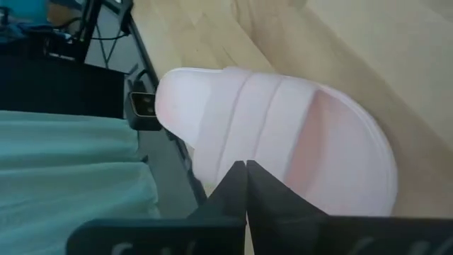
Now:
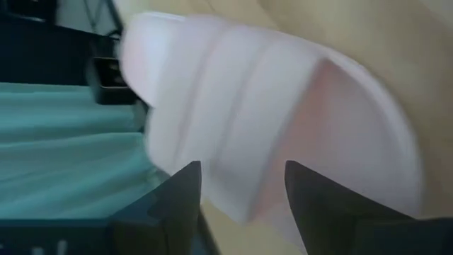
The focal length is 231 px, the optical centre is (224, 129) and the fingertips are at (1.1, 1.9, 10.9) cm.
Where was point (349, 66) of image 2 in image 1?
[336, 93]
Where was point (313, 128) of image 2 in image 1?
[315, 142]
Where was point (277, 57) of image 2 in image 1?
[287, 93]
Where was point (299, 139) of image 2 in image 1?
[304, 150]
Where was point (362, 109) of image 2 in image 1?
[349, 126]
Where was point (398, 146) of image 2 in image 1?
[374, 150]
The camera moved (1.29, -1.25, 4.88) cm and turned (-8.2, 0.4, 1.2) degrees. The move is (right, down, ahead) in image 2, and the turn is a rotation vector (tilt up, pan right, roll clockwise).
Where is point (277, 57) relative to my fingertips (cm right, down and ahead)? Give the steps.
In image 1: (287, 93)
Lens distortion: small
Corrected for the turn = (287, 93) rotated by (8.2, -0.4, -1.2) degrees = (286, 57)
Shift in x = 286 − 277 = 9 px, too small to triangulate
Estimated depth ≈ 10.3 cm
Right of the camera = (x − centre x) × depth / focal length = (277 − 224) × 10.3 / 231 = 2.4 cm
Down from the camera = (y − centre y) × depth / focal length = (57 − 129) × 10.3 / 231 = -3.2 cm
From the fingertips = (right, down, depth) − fingertips = (2.4, -3.2, 10.3) − (1.1, 1.9, 10.9) = (1.3, -5.1, -0.6) cm
If I closed now, would that point be between the fingertips? no
